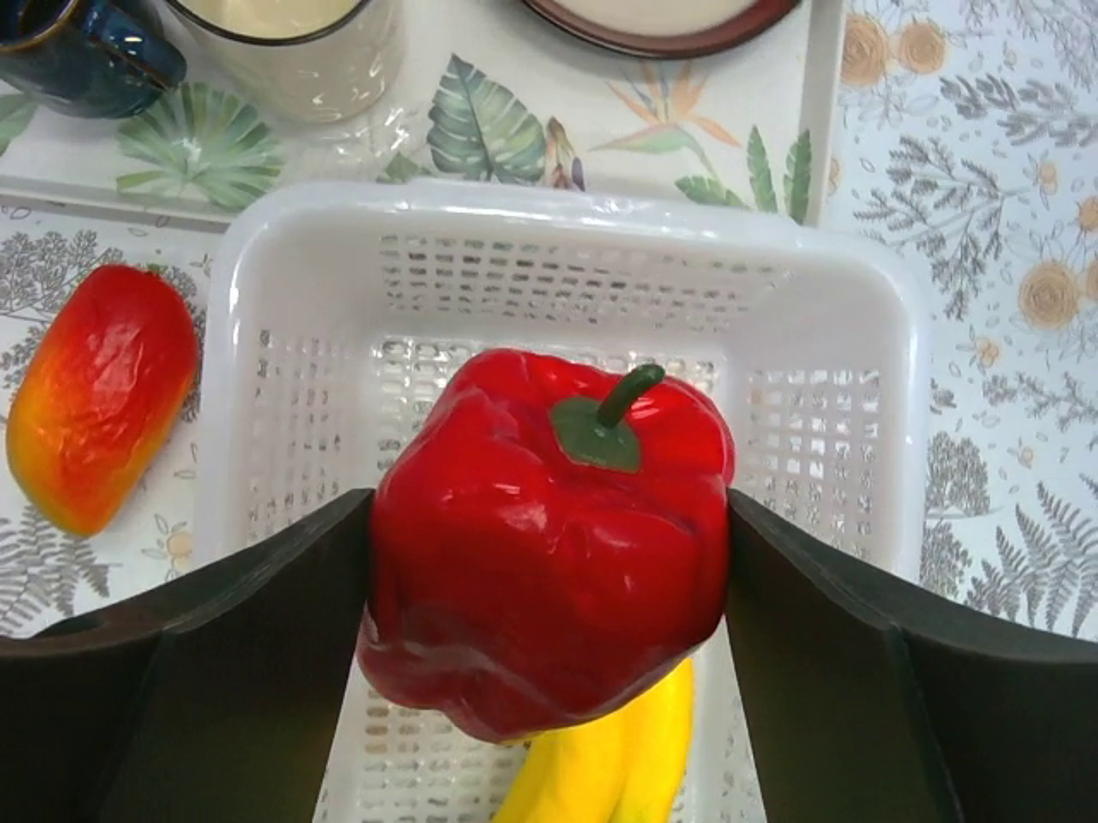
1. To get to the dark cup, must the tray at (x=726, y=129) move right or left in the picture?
left
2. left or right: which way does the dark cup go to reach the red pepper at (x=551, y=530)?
right
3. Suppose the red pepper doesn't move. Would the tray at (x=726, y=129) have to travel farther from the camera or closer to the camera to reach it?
closer
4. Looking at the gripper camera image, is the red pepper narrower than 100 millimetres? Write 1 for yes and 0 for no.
1
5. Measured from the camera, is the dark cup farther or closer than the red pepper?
farther
